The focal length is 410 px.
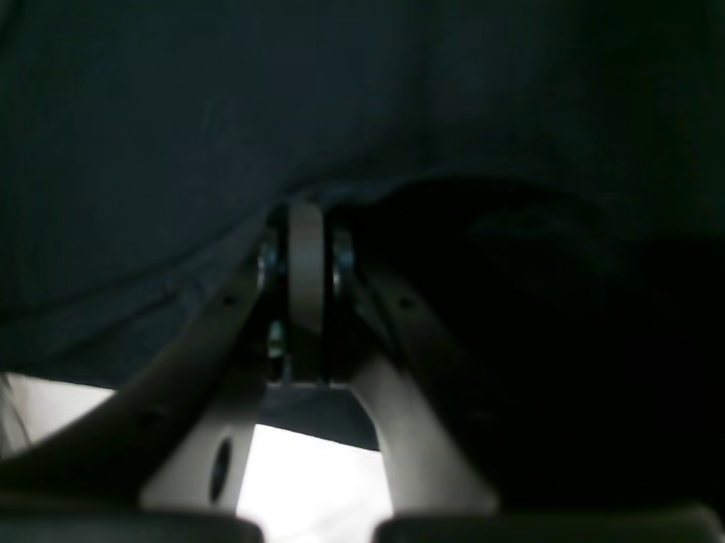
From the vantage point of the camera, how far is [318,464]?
192mm

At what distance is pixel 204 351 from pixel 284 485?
0.17m

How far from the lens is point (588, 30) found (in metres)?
0.11

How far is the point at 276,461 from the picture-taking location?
20.6cm

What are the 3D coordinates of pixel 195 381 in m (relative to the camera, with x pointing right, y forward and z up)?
(-0.026, 0.062, -0.017)

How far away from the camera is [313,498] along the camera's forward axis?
199 mm

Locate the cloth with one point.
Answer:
(134, 151)

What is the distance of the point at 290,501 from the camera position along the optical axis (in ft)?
0.68

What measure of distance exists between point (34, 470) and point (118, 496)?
0.01m

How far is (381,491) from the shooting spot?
174 mm

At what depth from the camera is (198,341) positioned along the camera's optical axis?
7.1 centimetres

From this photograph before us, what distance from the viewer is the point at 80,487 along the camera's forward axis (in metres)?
0.04

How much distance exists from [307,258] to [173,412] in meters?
0.05

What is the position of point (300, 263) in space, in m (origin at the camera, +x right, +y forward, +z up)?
(-0.014, 0.094, 0.002)
